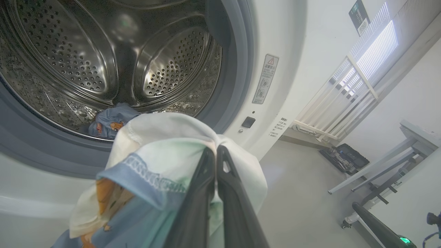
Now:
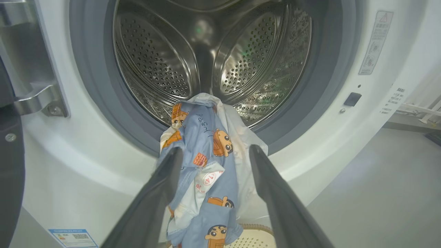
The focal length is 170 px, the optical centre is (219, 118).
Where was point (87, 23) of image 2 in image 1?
out of view
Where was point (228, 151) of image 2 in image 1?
hidden
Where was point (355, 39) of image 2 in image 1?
[249, 73]
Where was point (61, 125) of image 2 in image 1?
out of view
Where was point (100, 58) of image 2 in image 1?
out of view
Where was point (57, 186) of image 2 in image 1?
out of view
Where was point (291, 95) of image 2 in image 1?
[202, 111]
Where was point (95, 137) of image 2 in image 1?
out of view
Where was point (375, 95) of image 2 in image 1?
[265, 121]
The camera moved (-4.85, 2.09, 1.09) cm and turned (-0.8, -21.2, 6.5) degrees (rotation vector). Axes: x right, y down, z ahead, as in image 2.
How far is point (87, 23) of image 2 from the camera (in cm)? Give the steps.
Same point in image 1: out of view, so can't triangulate
Estimated depth ≈ 14.3 cm
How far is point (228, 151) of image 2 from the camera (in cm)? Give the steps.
Same point in image 1: hidden, so can't triangulate
Estimated depth ≈ 26.3 cm
